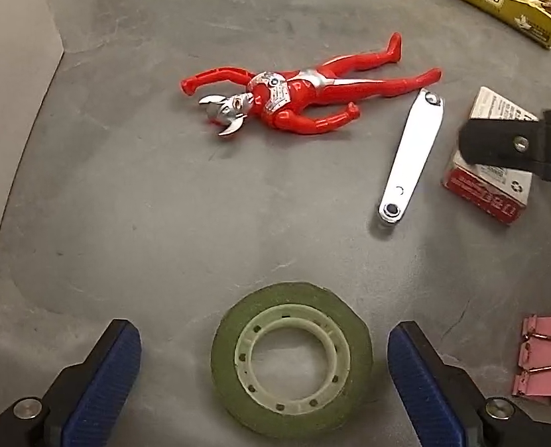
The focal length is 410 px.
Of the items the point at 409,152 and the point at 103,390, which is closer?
the point at 103,390

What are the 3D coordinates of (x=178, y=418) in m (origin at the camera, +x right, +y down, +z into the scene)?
(-0.029, 0.059, 0.110)

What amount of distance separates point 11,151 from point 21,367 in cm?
8.7

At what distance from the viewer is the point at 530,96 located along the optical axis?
0.707 feet

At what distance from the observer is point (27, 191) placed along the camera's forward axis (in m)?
0.145

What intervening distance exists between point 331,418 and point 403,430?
26 mm

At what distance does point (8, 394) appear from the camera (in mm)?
105

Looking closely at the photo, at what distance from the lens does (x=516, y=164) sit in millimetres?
130

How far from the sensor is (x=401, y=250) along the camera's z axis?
0.148 m

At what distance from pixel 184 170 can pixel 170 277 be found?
1.80 inches

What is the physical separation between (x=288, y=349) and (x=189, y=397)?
3.5 centimetres

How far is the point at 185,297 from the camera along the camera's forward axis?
130 millimetres

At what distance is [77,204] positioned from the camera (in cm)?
14.4

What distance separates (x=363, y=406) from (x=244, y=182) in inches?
3.64

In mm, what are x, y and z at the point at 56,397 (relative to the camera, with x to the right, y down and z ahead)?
(-48, 39, 75)

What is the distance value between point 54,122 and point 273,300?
0.131m

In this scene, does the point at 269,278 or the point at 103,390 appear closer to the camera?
the point at 103,390

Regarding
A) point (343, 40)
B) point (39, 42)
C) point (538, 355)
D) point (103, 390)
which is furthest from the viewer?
point (343, 40)

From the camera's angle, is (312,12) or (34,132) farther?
(312,12)

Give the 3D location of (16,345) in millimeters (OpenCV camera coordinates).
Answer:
(-87, 42, 114)

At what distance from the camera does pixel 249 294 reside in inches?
5.25

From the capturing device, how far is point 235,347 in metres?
0.115

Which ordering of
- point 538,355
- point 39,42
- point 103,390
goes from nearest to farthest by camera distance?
point 103,390
point 538,355
point 39,42
